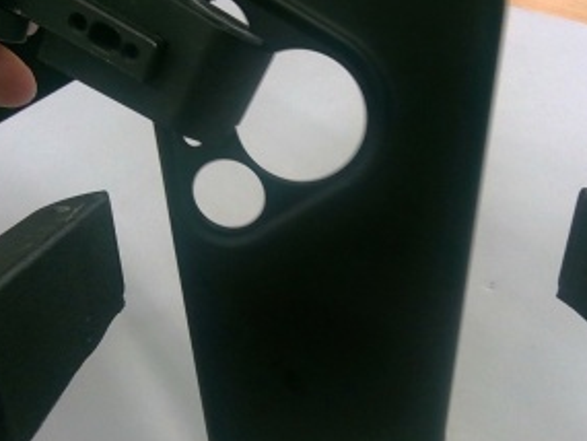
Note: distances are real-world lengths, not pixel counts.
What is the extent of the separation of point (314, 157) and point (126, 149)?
15.0 centimetres

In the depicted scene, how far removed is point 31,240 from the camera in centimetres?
7.1

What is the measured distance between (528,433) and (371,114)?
6.43 inches

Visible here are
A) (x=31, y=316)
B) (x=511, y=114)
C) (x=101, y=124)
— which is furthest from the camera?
(x=101, y=124)

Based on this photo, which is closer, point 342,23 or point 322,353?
point 342,23

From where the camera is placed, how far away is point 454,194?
0.09m

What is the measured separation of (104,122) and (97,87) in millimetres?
317

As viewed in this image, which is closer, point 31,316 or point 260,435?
point 31,316

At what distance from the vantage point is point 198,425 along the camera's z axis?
21.1cm

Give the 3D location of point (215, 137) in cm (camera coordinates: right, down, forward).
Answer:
(-1.6, -1.7, 9.1)

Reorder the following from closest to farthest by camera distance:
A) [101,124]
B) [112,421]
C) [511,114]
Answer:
[112,421] < [511,114] < [101,124]

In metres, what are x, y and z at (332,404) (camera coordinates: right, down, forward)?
(0.011, 0.050, 0.122)

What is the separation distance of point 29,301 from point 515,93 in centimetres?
32.7

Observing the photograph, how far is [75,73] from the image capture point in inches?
3.37

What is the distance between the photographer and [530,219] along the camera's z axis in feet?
0.80

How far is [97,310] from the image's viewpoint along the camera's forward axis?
0.08 m

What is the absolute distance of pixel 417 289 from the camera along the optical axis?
10.4 centimetres

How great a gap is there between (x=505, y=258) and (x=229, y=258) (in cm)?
17.7

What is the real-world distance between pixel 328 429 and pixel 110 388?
5.87 inches

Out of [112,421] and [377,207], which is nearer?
[377,207]

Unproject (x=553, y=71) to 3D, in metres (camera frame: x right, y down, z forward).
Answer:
(0.189, -0.109, 0.316)

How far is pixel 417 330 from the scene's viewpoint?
10.9 centimetres

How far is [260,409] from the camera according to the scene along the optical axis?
12.7 cm
